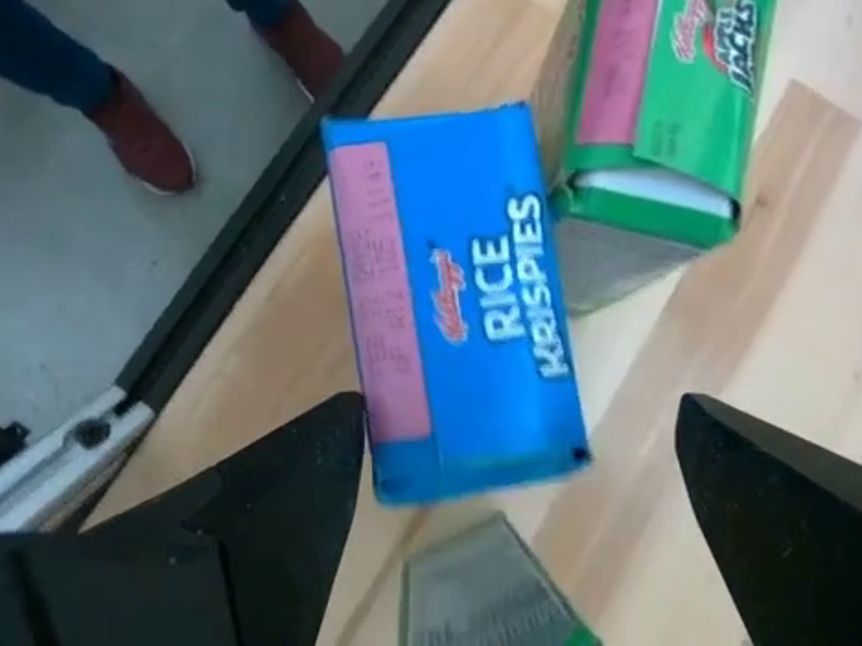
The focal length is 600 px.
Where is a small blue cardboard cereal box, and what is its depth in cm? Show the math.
Position in the image: (457, 321)
Endpoints: (430, 116), (485, 488)
Span in pixels = √((485 - 430)² + (488 - 116)²) = 376 px
Real span ≈ 7.0 cm
Distance = focal length × real span / span in pixels = 600 × 7.0 / 376 = 11.2 cm
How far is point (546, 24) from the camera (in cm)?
25.2
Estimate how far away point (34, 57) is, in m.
0.714
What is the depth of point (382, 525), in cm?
21.7
